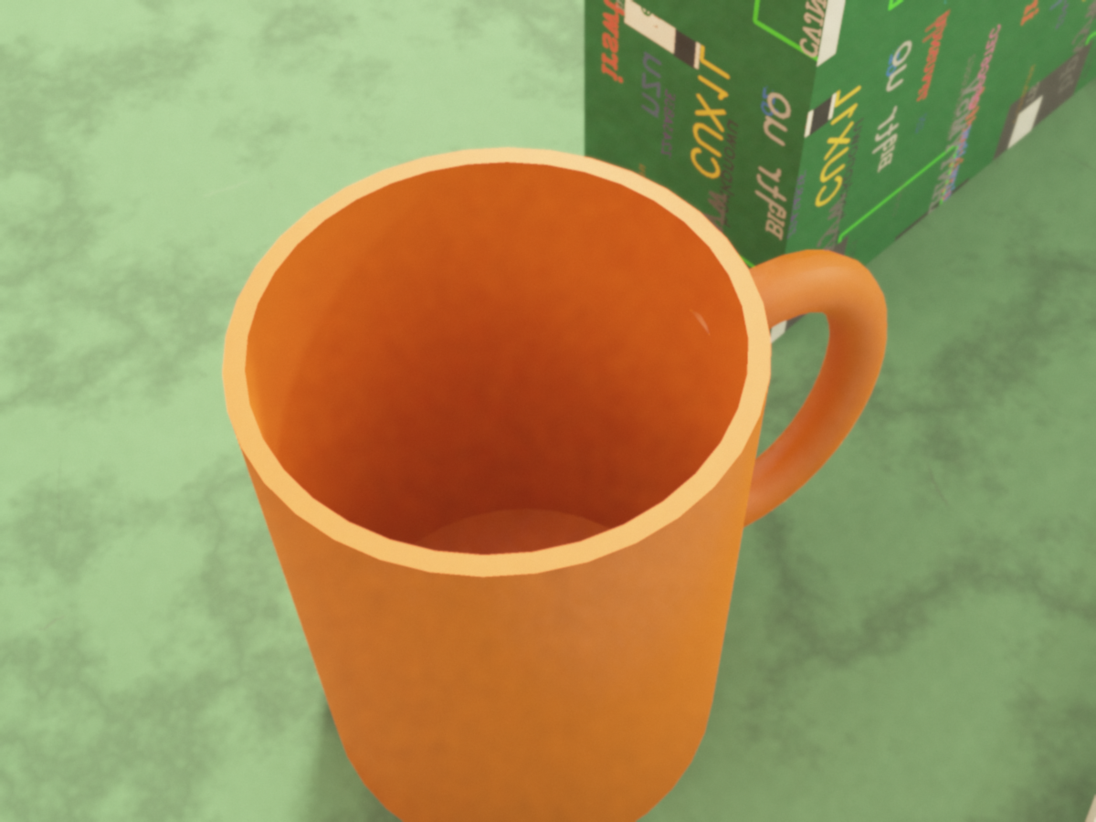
the mug seen at x=521, y=430 distance from viewpoint - 272 mm.
the surface at x=795, y=121 camera distance - 271 mm.
distance from camera to the surface at x=920, y=122 - 309 mm.
the surface at x=173, y=307 depth - 335 mm.
the surface at x=321, y=787/the surface at x=521, y=104 farther from lens - The surface at x=521, y=104.
